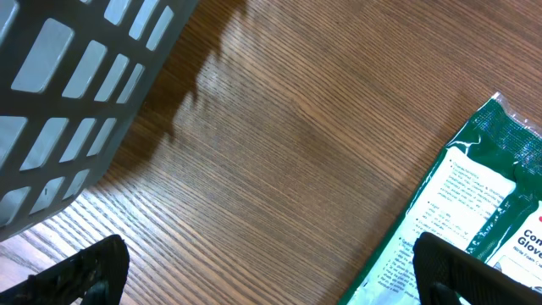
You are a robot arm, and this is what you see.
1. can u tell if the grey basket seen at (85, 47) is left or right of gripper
left
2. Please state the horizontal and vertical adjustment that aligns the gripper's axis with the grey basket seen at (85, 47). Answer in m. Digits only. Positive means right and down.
(-0.085, -0.061)
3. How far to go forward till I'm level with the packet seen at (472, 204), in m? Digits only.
0.089
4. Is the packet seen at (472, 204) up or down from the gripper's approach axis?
down
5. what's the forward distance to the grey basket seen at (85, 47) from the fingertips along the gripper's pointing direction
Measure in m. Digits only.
0.062
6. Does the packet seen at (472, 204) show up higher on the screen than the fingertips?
Yes.
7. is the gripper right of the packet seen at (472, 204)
No.
